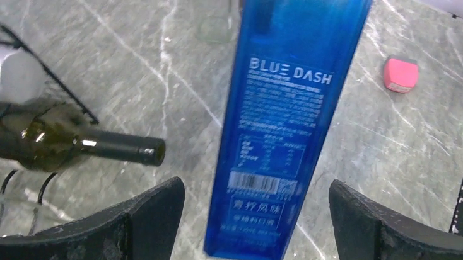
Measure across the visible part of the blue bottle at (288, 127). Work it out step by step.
Actual size ≈ 5.6 cm
Opposite edges: (225, 116), (325, 134)
Apparent size = sqrt((325 - 225)^2 + (134 - 116)^2) = 102 px
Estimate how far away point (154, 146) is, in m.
0.263
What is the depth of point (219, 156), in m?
0.160
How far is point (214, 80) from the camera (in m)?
0.376
